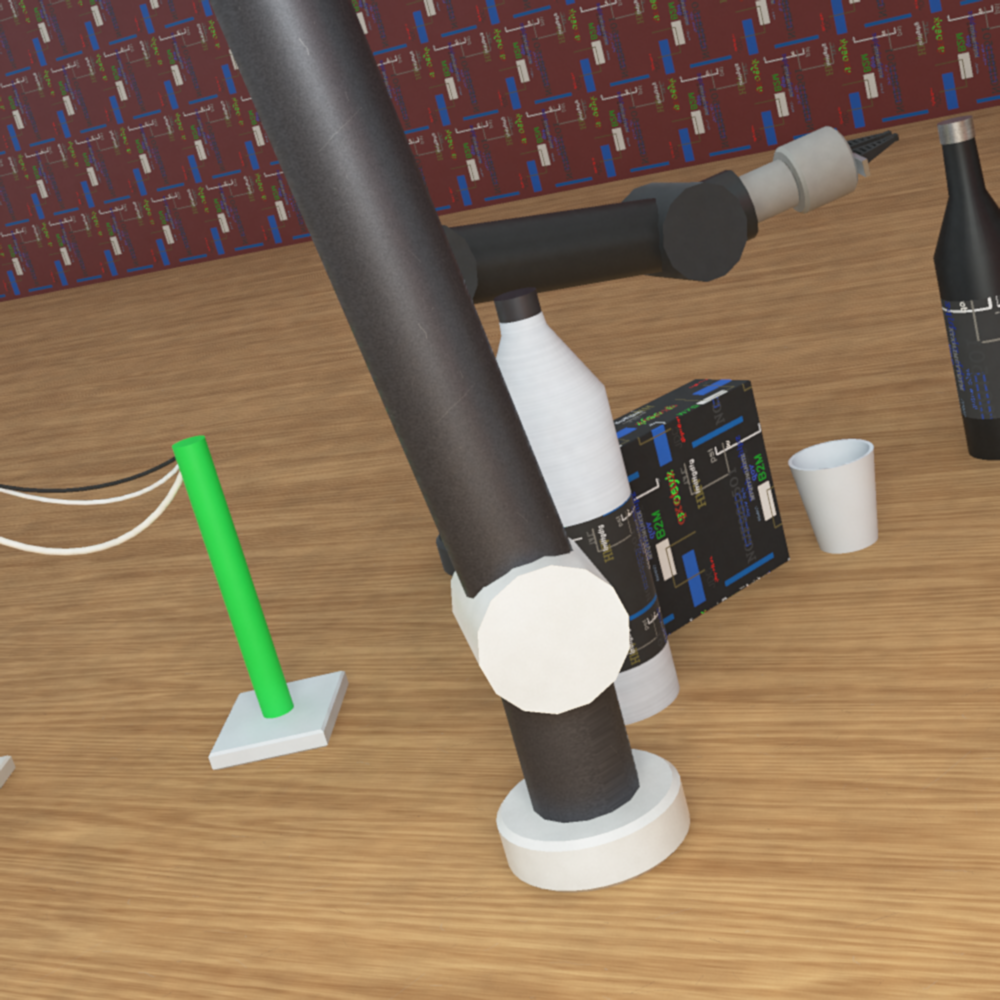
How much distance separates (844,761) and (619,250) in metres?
0.67

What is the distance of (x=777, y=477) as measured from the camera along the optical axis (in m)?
1.55

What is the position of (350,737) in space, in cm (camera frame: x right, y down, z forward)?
(-11.6, 18.4, 123.5)

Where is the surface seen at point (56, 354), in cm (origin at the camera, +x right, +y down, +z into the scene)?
(-101.4, -33.3, 364.3)

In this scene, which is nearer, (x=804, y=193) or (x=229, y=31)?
(x=229, y=31)

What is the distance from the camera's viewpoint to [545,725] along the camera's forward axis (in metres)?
0.93

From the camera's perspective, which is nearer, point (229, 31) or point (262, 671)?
point (229, 31)

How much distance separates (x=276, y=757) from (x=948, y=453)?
2.252 feet

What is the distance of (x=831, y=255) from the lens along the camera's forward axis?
245.3 centimetres

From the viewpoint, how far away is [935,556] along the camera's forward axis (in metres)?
1.27

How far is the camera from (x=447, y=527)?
0.90 metres

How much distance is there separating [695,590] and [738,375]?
71.3 centimetres

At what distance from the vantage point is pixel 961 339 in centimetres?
141.3

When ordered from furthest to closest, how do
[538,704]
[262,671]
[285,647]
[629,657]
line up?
[285,647] → [262,671] → [629,657] → [538,704]

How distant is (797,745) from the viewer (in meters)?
1.04

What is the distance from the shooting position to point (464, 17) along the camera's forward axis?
3.97 metres

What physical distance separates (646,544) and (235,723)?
1.182ft

